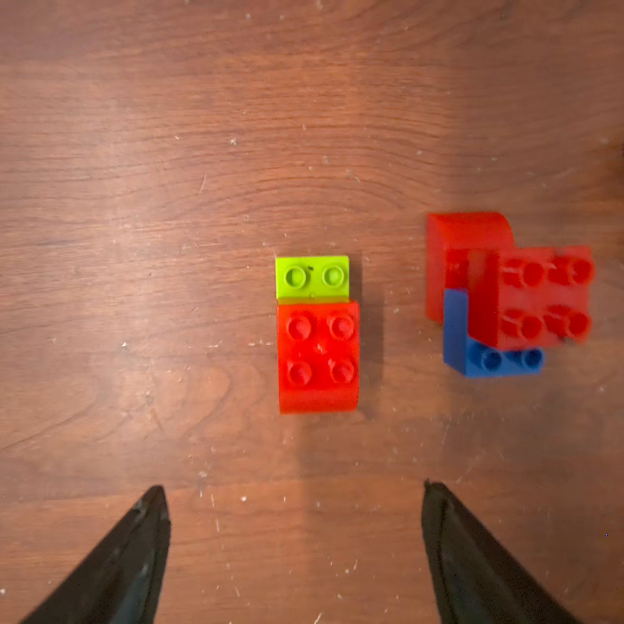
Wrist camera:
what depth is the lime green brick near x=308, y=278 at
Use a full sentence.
The range from the camera to the lime green brick near x=308, y=278 is 5.9 inches.

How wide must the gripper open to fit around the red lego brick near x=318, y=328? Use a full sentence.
The span of the red lego brick near x=318, y=328 from edge to edge is 1.3 inches.

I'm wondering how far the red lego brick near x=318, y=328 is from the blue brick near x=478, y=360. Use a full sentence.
The direct distance between the blue brick near x=478, y=360 and the red lego brick near x=318, y=328 works out to 2.5 inches.

